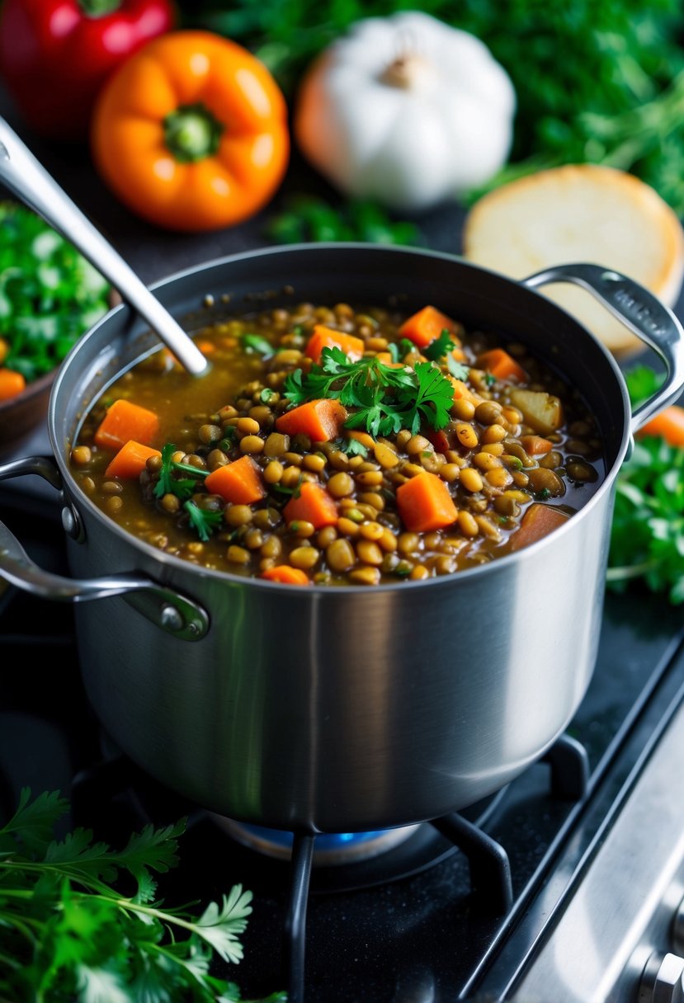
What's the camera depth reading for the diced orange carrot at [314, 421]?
23.2 inches.
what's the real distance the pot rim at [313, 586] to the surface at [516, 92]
~20.5 inches
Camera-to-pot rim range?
I'd say 20.3 inches.
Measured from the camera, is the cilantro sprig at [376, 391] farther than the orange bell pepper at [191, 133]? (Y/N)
N
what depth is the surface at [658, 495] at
Approximately 28.5 inches.
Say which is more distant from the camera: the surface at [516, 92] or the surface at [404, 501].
It's the surface at [516, 92].
